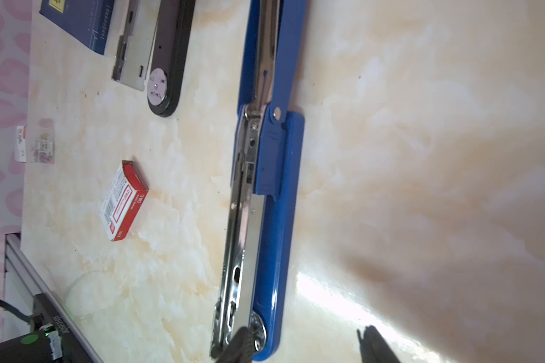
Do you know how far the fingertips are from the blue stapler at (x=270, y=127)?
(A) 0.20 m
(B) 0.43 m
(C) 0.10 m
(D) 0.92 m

C

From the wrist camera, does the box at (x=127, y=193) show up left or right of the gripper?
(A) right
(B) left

B

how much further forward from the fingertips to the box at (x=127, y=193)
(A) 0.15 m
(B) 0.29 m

A

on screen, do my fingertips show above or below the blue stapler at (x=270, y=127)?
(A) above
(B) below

B

